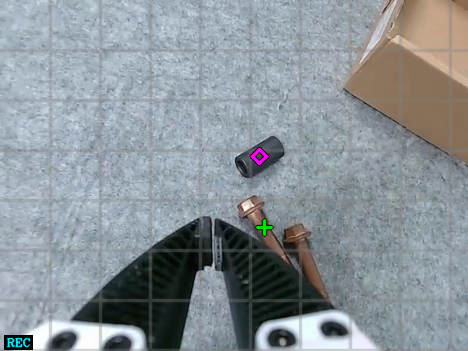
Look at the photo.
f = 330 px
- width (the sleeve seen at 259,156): 0.018 meters
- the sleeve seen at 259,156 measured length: 0.037 meters
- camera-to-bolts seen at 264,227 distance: 0.216 meters
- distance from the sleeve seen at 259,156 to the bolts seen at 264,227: 0.051 meters
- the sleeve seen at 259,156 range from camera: 0.233 meters
